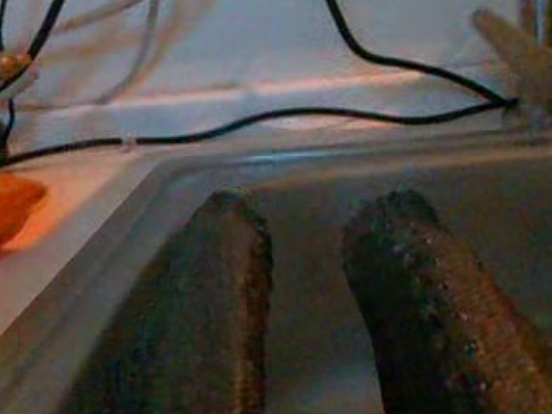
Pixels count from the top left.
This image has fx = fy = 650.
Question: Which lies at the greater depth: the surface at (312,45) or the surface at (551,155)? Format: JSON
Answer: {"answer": "surface at (312,45)"}

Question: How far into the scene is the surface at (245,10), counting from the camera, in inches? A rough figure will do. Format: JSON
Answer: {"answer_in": 19}

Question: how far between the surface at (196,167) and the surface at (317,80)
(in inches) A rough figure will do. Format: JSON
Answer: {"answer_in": 5}

